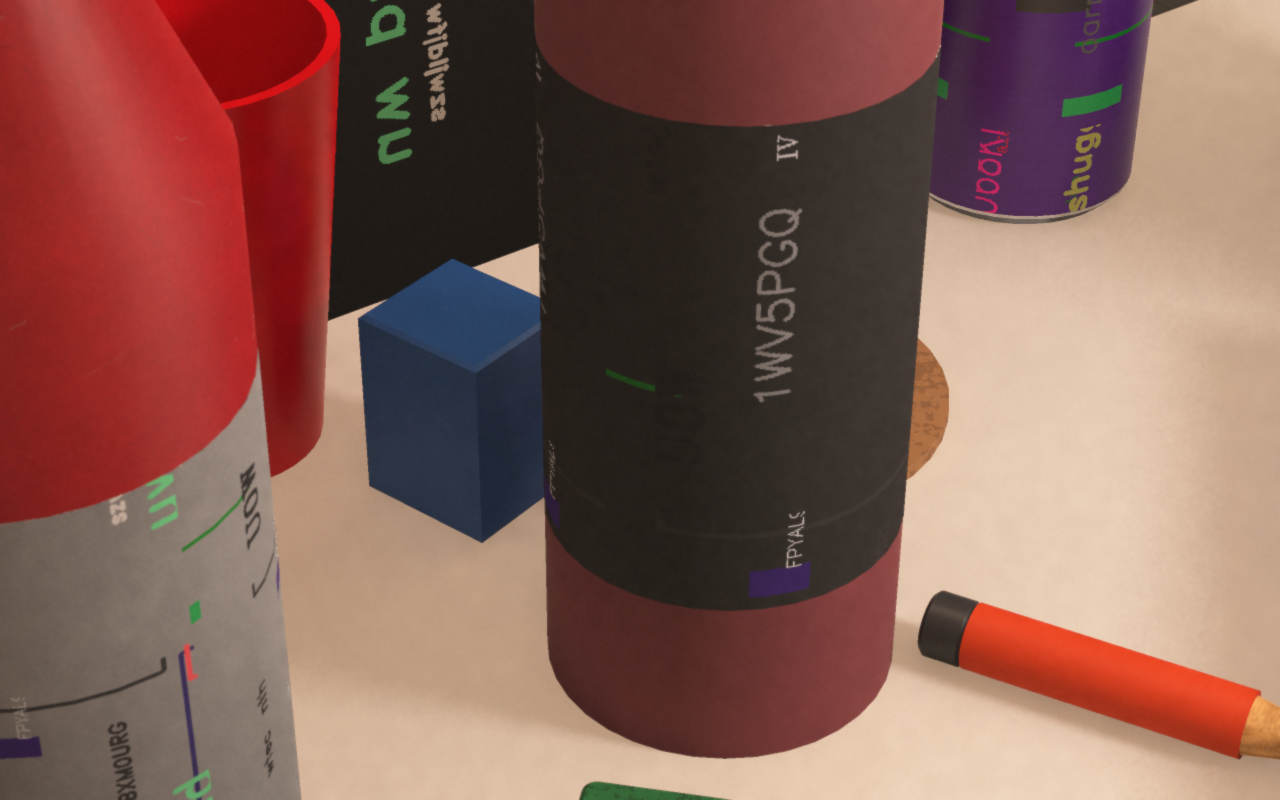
Looking at this photo, what's the depth of the block near 455,398 (cm)?
58.2 centimeters
how far away is the marker near 1100,677 from the block near 455,398
Report lengths in cm.
15.4 centimeters
The marker near 1100,677 or pixel 181,610, farther from camera?
the marker near 1100,677
Pixel 608,195 — depth (cm)?
47.5 centimeters
Pixel 1008,87 or pixel 871,561: which one is nearer the camera?
pixel 871,561
